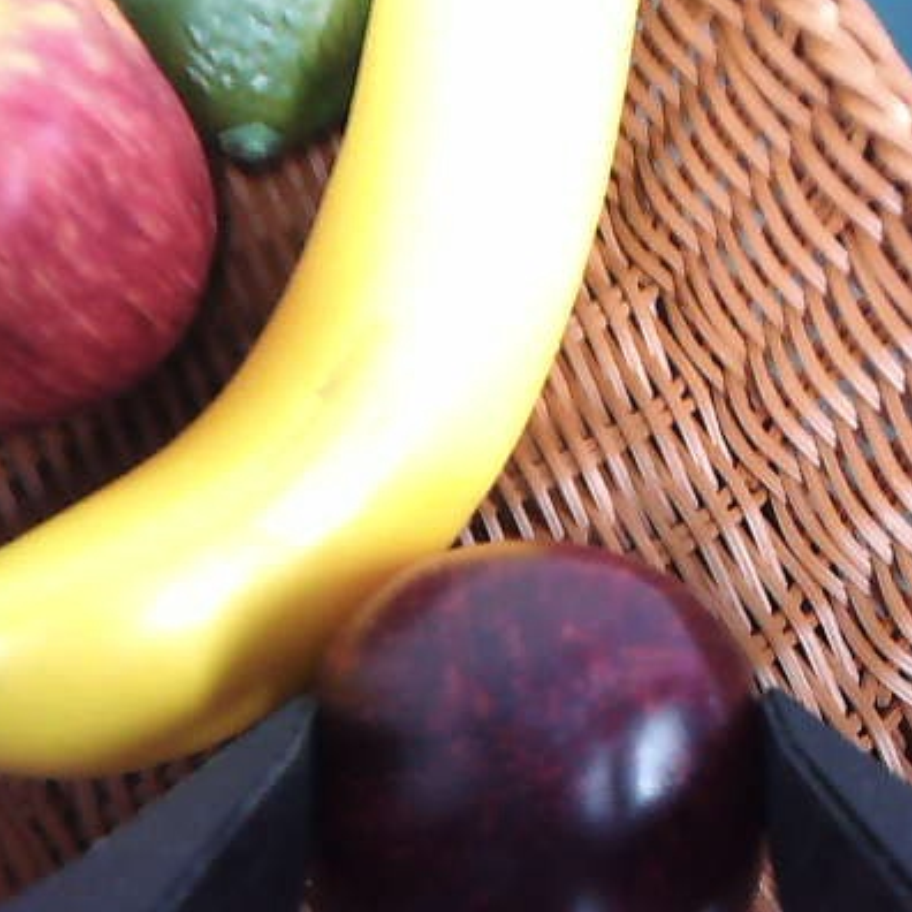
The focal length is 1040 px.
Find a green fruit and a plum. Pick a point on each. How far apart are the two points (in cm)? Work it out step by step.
Green fruit: at (249, 1), depth ~ 16.3 cm
Plum: at (540, 784), depth ~ 10.3 cm
Difference in the image plane ~ 11.4 cm
Depth difference = 16.3 - 10.3 = 6.0 cm
Distance = sqrt(difference in the image plane**2 + depth difference**2) = sqrt(11.4**2 + 6.0**2) = 12.9 cm
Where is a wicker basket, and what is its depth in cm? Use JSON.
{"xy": [894, 450], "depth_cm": 16.8}
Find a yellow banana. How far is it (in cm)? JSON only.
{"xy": [365, 358], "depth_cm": 14.7}
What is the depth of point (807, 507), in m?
0.185
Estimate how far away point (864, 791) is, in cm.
9.5
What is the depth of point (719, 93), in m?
0.177
